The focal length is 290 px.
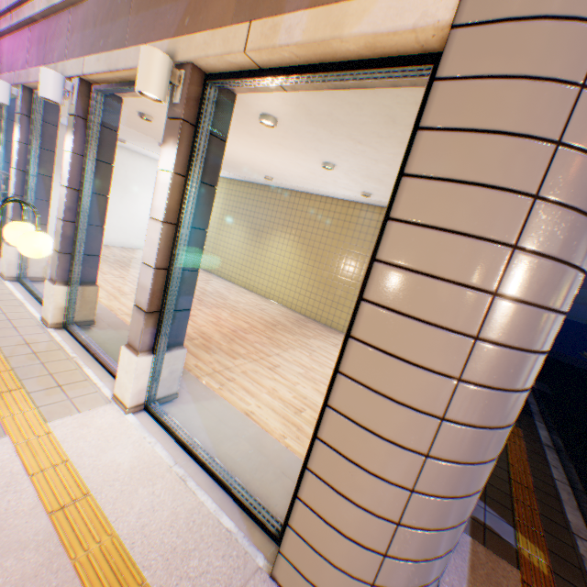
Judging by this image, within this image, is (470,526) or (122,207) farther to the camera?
(122,207)

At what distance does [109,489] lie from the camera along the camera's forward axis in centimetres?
285

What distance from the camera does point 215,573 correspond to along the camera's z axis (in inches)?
95.4

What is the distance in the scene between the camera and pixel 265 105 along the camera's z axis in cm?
404

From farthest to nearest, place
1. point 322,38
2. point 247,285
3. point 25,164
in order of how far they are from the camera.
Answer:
point 247,285
point 25,164
point 322,38

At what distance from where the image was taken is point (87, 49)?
4.39 meters

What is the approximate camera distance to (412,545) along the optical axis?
205 centimetres

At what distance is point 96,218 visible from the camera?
17.8ft

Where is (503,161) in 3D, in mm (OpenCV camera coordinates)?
(1140, -716, 1597)

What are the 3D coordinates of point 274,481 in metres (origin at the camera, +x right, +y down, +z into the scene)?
(-0.22, 2.23, 3.47)

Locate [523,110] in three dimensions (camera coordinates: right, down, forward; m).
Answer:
(1.21, -0.96, 1.55)

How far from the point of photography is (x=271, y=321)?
937 centimetres

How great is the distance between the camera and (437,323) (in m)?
1.78

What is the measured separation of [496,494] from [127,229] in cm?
1596

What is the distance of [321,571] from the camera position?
2229mm

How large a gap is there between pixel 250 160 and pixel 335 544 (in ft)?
26.7

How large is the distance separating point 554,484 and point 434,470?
16.5ft

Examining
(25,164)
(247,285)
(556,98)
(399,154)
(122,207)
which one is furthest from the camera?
(122,207)

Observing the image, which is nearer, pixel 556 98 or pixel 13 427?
pixel 556 98

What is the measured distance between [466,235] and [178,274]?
3226 mm

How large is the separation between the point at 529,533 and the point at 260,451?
3598 mm

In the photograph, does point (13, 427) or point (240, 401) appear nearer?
point (13, 427)

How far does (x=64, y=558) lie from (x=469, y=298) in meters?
3.47
